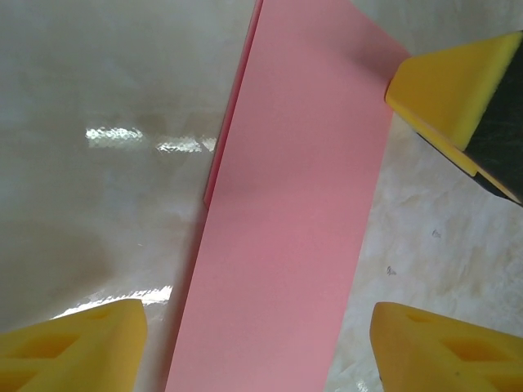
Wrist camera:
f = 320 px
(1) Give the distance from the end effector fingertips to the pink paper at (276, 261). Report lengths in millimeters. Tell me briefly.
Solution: Roughly 55 mm.
